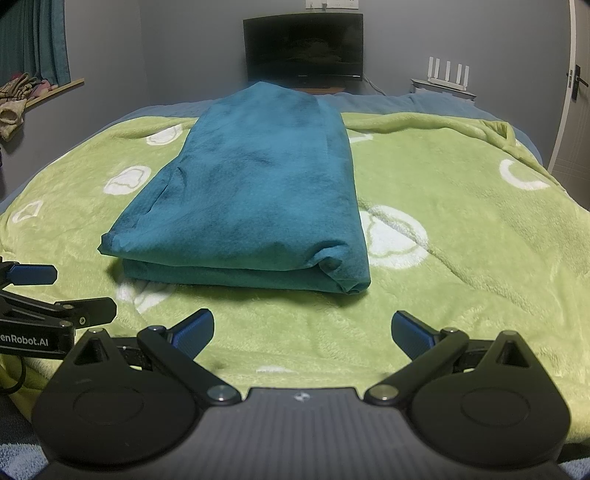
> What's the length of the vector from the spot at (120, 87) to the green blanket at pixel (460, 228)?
About 2.497 m
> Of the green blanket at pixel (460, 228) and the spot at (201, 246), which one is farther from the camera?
The green blanket at pixel (460, 228)
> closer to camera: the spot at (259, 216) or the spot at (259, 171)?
The spot at (259, 216)
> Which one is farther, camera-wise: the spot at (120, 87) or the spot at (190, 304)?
The spot at (120, 87)
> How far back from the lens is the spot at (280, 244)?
About 0.232 m
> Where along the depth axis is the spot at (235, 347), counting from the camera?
About 0.226 m
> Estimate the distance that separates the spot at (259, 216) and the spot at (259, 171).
About 0.065 m
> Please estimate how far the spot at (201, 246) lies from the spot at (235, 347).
About 0.095 m
